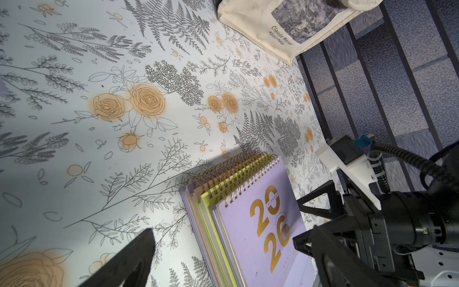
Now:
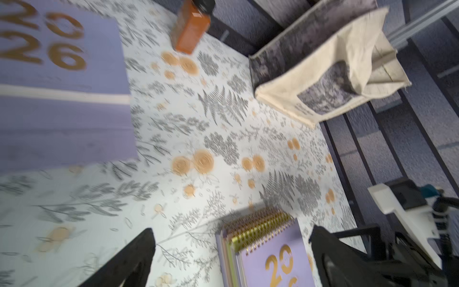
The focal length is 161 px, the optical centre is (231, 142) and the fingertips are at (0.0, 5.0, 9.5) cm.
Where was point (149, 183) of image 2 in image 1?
[47, 136]
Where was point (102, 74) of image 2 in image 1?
out of view
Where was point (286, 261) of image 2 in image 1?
[272, 202]
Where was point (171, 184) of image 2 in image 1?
[94, 135]
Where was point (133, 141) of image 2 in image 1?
out of view
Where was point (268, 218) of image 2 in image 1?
[246, 162]
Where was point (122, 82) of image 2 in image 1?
out of view
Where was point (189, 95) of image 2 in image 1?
out of view
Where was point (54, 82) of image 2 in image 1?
out of view
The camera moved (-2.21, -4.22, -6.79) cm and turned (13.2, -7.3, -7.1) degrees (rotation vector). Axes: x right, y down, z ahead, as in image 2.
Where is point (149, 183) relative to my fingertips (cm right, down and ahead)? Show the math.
In image 1: (47, 136)
Lens distortion: small
Without the rotation = (47, 136) rotated by (-13.2, 7.3, 7.1) degrees = (88, 153)
Disparity in x = 88 - 149 = -61 px
Pixels from centre = 88 - 231 = -143 px
Depth = (focal length × move right - pixels from centre × move ahead) / disparity = (161 × (-2.21) - (-143) × (-6.79)) / (-61) = (-355.81 - 970.97) / (-61) = -1326.78 / (-61) = 21.8 cm
Right of the camera ≈ -11.2 cm
Down from the camera ≈ 5.2 cm
From the fingertips = (right, down, depth) - fingertips = (-11.2, 5.2, 21.8) - (0.0, 5.0, 9.5) = (-11.2, 0.2, 12.3) cm
Is that point where the fingertips would close? no
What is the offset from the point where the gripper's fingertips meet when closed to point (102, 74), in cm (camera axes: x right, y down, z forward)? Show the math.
In image 1: out of view, so can't triangulate
Depth ≈ 21.1 cm
Right of the camera ≈ -16.9 cm
Down from the camera ≈ -8.3 cm
From the fingertips = (right, down, depth) - fingertips = (-16.9, -8.3, 21.1) - (0.0, 5.0, 9.5) = (-16.9, -13.3, 11.6) cm
Is that point where the fingertips would close? no
